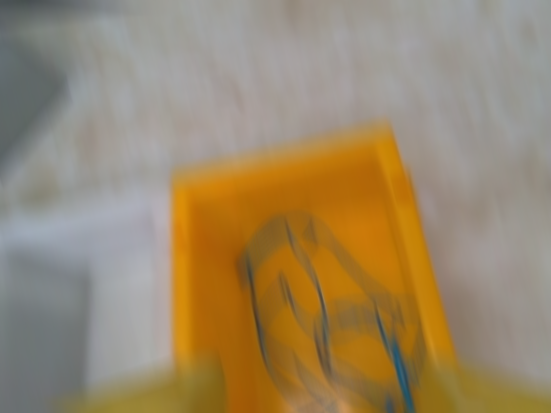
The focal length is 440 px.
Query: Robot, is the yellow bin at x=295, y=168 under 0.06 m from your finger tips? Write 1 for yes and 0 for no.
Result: 0
